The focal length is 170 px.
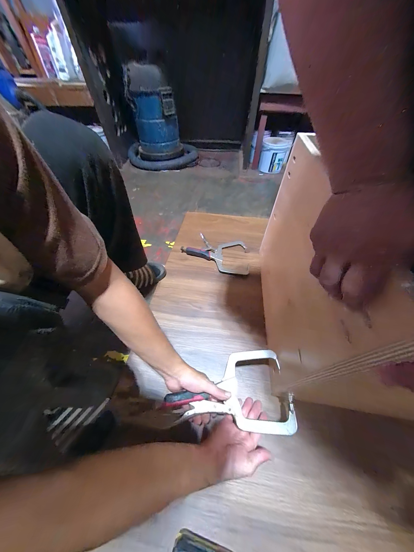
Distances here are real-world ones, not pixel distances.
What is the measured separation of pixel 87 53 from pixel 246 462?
7.291 feet

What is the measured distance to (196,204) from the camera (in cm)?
114.3

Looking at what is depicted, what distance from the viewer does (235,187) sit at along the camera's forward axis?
121.8 centimetres

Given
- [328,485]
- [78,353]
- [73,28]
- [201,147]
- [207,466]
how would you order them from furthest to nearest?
[201,147], [73,28], [78,353], [328,485], [207,466]

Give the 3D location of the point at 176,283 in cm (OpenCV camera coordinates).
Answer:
(-11.9, 3.0, 68.2)

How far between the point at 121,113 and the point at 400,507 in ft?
7.420

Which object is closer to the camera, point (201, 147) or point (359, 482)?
point (359, 482)

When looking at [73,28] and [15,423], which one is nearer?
[15,423]

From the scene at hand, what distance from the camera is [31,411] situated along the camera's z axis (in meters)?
0.390

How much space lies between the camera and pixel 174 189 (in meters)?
1.239

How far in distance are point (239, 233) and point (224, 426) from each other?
75.7cm

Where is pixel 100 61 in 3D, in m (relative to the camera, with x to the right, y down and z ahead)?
(-0.741, -1.491, 1.213)

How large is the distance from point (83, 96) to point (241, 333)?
207.0 centimetres

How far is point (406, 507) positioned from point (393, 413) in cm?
17.1

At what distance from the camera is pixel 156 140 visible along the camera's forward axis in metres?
1.413

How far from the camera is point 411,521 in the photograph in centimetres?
33.7

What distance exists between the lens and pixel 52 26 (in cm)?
124.3

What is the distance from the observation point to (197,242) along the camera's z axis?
83.1 centimetres

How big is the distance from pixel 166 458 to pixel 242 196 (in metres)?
1.187

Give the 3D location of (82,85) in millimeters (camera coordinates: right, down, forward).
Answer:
(-938, -1434, 1316)

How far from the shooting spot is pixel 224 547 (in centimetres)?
31.9

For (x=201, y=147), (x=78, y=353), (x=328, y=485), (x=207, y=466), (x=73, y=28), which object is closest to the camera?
(x=207, y=466)

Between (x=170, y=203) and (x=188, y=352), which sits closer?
(x=188, y=352)
